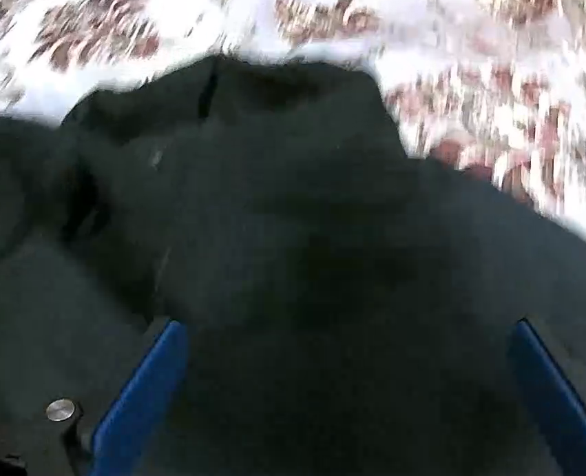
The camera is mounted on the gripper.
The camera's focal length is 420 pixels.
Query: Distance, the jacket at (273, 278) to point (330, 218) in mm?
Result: about 42 mm
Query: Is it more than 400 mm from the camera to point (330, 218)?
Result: no
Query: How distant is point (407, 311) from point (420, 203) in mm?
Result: about 59 mm
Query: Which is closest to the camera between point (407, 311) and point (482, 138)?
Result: point (407, 311)
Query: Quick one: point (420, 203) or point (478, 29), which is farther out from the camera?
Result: point (478, 29)
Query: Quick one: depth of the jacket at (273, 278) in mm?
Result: about 202 mm
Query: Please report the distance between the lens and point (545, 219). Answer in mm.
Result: about 189 mm
